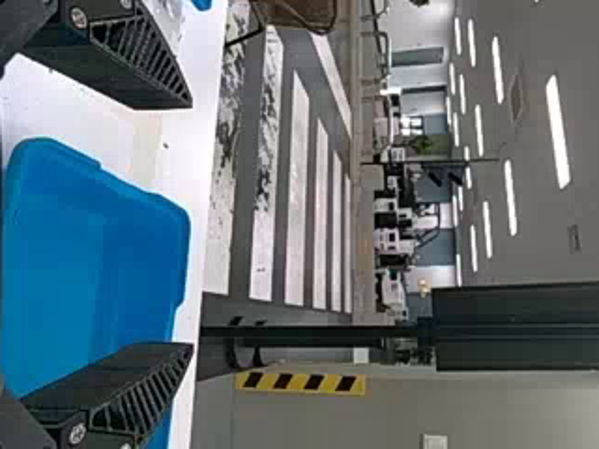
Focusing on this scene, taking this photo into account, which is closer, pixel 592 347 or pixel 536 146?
pixel 592 347

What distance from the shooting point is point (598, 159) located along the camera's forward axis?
10.596 ft

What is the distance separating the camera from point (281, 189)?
345.9 cm

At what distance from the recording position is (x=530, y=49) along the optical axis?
4767 millimetres

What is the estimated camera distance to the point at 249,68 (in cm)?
292.3

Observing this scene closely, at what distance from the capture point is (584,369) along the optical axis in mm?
1450

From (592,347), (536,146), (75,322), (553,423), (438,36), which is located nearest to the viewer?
(75,322)

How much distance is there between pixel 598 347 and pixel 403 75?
6699 millimetres

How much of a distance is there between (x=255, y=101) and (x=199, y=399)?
1.995 meters

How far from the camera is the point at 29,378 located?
413 mm

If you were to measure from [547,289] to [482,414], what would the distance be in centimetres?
88.3

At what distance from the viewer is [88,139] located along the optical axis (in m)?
0.492

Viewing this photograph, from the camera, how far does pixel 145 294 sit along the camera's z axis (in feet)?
1.679

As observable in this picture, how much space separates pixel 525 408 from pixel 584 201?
240.4 cm

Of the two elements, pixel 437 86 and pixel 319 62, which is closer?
pixel 319 62

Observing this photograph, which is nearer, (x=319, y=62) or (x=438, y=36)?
(x=319, y=62)

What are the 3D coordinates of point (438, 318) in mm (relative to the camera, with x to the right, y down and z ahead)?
(560, 380, 1582)

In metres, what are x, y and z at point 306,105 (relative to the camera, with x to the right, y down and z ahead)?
(0.078, -1.267, 4.333)

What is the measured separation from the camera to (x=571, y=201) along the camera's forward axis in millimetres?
3727

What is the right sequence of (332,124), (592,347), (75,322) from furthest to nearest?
1. (332,124)
2. (592,347)
3. (75,322)

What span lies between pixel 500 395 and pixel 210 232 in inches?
69.45

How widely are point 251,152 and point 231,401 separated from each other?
1610 millimetres

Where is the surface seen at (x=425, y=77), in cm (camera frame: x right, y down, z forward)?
(228.3, -265.9, 711.7)
